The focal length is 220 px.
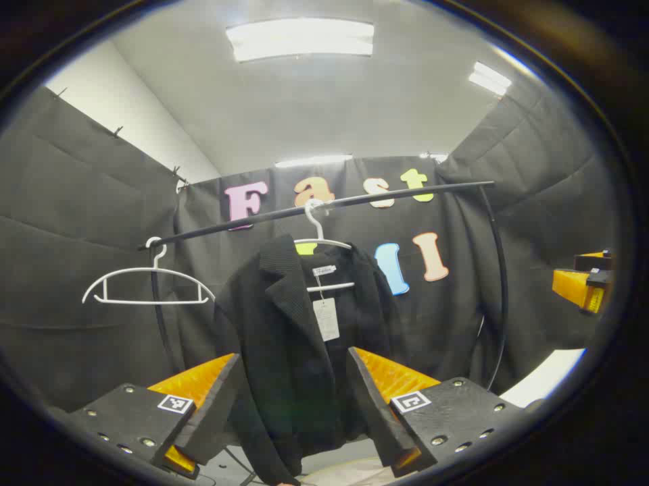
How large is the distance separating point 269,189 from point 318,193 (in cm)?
30.6

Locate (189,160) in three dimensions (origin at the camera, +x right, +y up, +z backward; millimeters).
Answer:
(-1445, 1065, -1883)

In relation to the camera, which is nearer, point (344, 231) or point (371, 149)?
point (344, 231)

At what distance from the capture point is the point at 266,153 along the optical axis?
254.8 centimetres

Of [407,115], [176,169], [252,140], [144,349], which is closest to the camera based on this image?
[144,349]

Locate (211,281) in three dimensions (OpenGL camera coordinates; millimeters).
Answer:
(-612, -246, -1053)

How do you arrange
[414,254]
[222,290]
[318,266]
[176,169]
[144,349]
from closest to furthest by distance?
1. [222,290]
2. [318,266]
3. [144,349]
4. [414,254]
5. [176,169]

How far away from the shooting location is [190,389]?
0.073 m

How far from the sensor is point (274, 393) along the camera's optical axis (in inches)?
9.64

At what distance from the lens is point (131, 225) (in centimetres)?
76.6

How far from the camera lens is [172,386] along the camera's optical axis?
69mm

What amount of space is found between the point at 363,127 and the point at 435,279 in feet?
6.871

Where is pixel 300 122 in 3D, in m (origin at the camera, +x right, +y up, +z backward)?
(-0.214, 1.560, -2.100)

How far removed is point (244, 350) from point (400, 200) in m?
1.146

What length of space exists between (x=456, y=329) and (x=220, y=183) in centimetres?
173.9

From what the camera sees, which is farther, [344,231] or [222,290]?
[344,231]

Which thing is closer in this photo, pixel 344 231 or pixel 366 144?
pixel 344 231

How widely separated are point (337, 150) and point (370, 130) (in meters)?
0.556

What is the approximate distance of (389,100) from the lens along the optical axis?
5.707 ft

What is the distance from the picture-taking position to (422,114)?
185.7 centimetres

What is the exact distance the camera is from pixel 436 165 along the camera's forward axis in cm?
121.5

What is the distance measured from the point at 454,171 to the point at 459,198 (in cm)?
26.2

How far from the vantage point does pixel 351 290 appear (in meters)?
0.441
